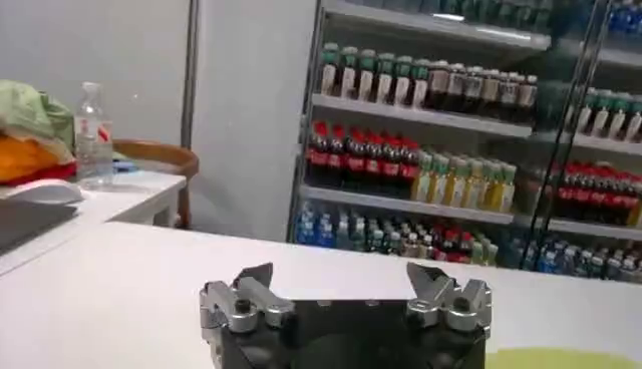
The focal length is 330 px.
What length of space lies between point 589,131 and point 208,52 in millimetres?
1813

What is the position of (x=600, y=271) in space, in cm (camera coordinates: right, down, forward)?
(123.1, 36.6, 145.2)

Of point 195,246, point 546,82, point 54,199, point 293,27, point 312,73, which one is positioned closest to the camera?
point 195,246

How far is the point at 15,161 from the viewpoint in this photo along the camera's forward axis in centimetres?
66.6

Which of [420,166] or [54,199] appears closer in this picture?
[54,199]

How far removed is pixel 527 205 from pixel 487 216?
15.8 cm

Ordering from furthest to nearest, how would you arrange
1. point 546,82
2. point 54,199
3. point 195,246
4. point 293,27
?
point 293,27, point 546,82, point 54,199, point 195,246

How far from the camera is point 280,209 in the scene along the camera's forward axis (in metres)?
1.903

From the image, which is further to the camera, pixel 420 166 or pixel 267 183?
pixel 267 183

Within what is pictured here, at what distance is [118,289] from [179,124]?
159.0 cm

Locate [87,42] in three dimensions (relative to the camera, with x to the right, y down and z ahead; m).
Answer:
(-1.230, -0.766, 1.723)

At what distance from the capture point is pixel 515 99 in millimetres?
1308

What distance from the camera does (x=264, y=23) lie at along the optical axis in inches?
67.03

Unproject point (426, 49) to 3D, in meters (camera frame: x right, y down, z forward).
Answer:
(0.487, -0.646, 1.532)

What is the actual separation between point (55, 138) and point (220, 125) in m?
1.105

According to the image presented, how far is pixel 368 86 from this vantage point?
1.265 meters

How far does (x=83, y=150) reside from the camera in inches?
27.79

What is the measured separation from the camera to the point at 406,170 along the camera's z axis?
1.321 metres

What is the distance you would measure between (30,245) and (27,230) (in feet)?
0.105

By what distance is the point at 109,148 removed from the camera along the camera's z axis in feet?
2.420

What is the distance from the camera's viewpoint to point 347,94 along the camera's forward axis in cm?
127.7

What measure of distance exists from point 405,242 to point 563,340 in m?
0.964

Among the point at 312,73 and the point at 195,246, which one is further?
the point at 312,73
